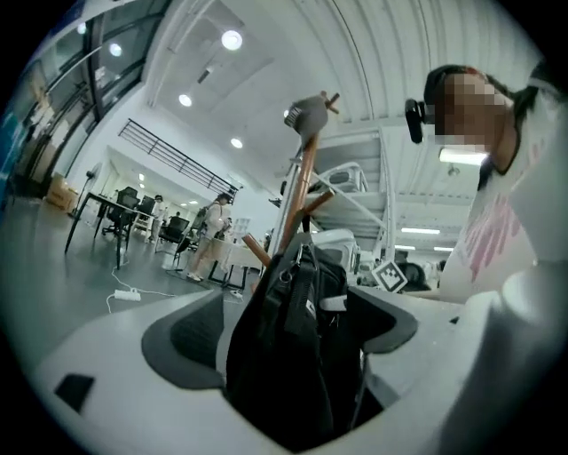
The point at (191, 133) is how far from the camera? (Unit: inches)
Seen from the camera, the point at (191, 133) lies at a depth of 163.9 in.

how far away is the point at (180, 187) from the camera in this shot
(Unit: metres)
The distance between the lens and the point at (180, 187) is 4.236 m.

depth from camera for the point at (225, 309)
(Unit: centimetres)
The point at (225, 309) has a depth from the camera of 130.9 cm.

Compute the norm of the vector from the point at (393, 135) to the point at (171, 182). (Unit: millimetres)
Taking depth into account, the point at (393, 135) and the point at (171, 182) are 6255 mm apart.

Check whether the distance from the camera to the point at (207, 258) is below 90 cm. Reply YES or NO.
NO

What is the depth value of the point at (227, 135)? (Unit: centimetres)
Relative to the camera, the point at (227, 135) sits at a depth of 466.8 cm.

